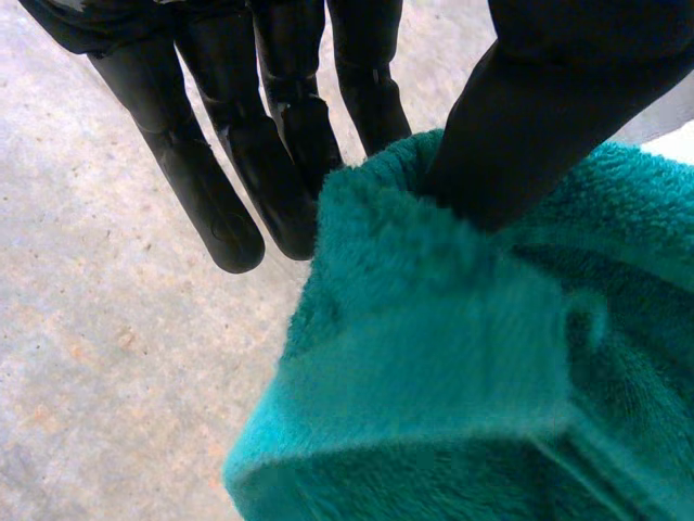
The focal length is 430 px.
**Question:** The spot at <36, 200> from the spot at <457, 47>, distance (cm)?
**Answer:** 80.3

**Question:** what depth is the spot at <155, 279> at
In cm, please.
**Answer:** 65.1

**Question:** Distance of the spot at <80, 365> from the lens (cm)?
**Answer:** 60.9

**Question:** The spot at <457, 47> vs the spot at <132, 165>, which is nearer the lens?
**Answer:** spot at <132, 165>

